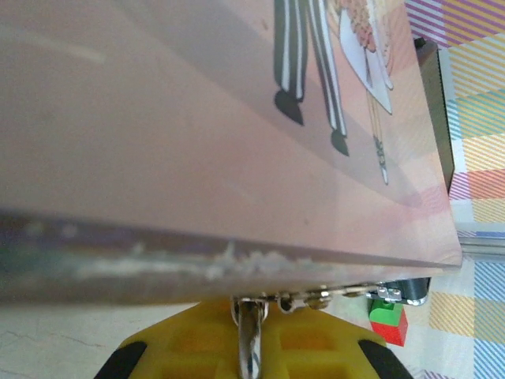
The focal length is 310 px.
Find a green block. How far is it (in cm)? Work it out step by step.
Location: (387, 313)
Opposite edges: (371, 309), (400, 315)
Size in pixels = √((400 - 371)² + (315 - 309)²) = 30 px
True size ≈ 3.2 cm
Distance = focal length · true size / size in pixels = 310 · 3.2 / 30 = 33.1 cm
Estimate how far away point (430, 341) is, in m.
0.675
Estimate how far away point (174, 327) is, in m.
0.069
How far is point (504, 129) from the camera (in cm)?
48.7
